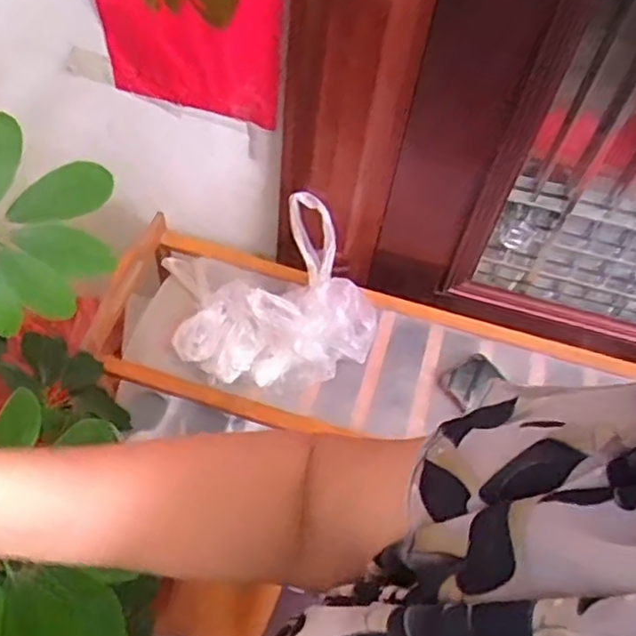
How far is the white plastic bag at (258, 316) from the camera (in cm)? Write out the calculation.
Endpoints: (181, 361), (347, 279)
Actual span ≈ 25.1 cm
Span in the image = √((347 - 181)² + (361 - 279)²) = 185 px
Focal length ≈ 670 px
Distance = focal length · actual span / span in the image = 670 · 25.1 / 185 = 90.9 cm
